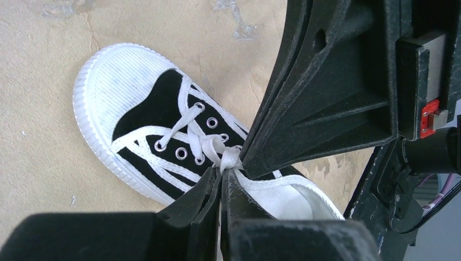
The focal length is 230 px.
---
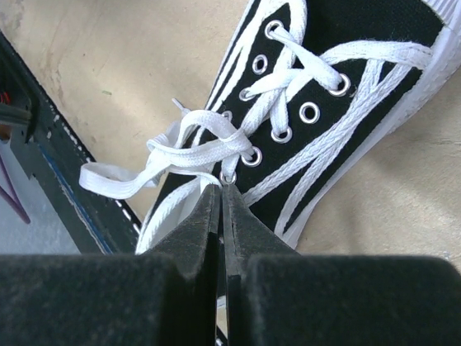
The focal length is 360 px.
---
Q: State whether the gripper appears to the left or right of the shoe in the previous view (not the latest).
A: right
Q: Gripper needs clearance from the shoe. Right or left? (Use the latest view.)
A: left
